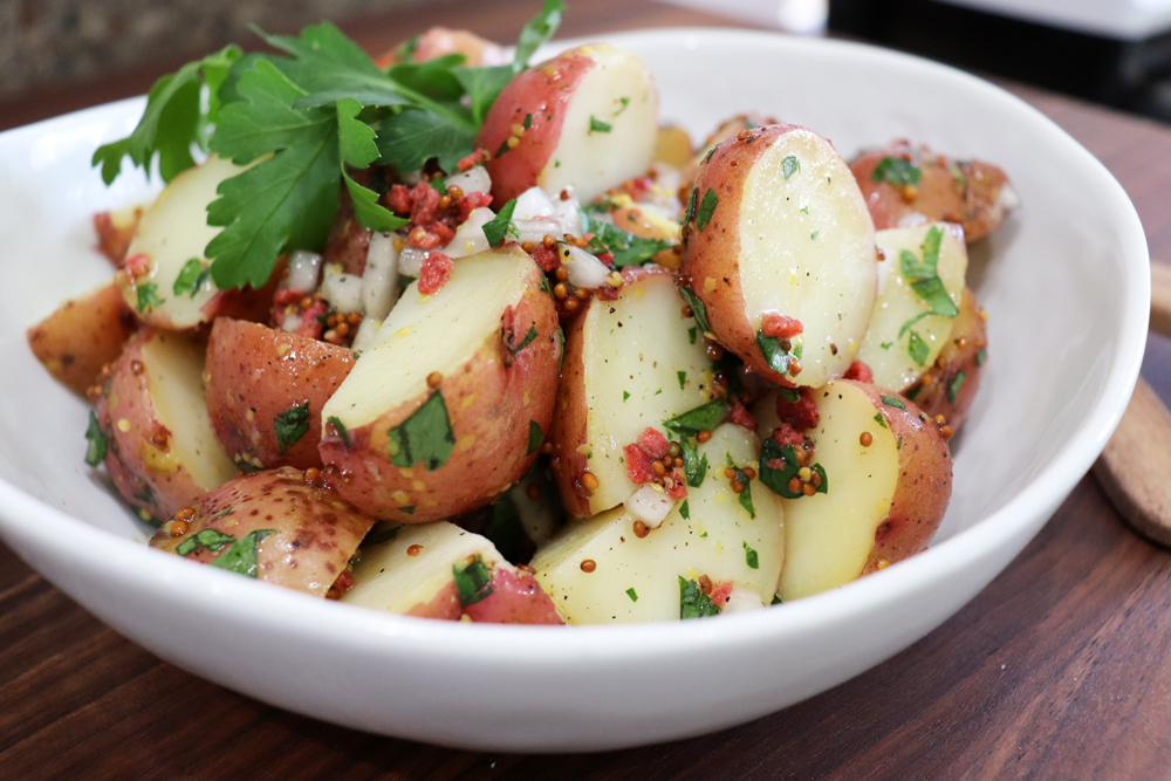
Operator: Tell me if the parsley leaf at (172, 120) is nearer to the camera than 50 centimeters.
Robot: Yes.
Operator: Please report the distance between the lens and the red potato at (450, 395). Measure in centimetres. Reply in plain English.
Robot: I'd say 18.4 centimeters.
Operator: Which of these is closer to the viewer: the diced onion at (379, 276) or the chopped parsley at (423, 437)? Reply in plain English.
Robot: The chopped parsley, it seems.
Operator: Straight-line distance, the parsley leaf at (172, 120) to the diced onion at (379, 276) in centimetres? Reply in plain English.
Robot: I get 6.3 centimeters.
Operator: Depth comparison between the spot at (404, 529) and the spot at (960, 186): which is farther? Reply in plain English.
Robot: Probably the spot at (960, 186).
